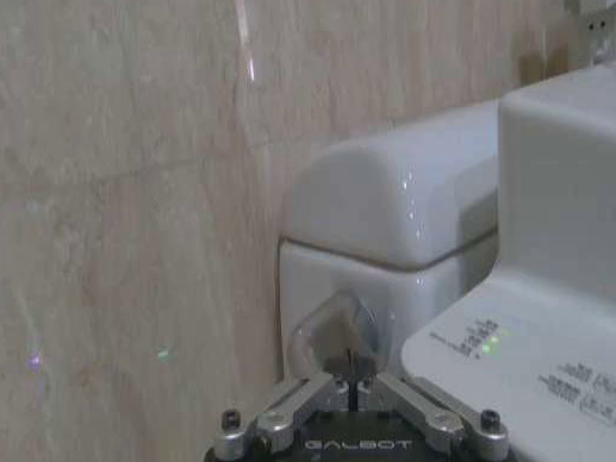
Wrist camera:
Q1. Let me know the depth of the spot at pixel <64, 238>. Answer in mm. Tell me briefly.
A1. The estimated depth of the spot at pixel <64, 238> from the camera is 290 millimeters.

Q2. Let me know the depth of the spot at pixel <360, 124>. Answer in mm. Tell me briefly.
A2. The estimated depth of the spot at pixel <360, 124> from the camera is 456 millimeters.

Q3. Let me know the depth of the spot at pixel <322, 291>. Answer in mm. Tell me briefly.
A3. The estimated depth of the spot at pixel <322, 291> from the camera is 322 millimeters.

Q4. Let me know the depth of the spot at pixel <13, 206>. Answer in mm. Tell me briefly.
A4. The estimated depth of the spot at pixel <13, 206> from the camera is 272 millimeters.

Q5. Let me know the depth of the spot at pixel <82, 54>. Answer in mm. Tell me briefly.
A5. The estimated depth of the spot at pixel <82, 54> from the camera is 286 millimeters.

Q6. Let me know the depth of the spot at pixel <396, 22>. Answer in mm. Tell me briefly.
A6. The estimated depth of the spot at pixel <396, 22> from the camera is 479 millimeters.

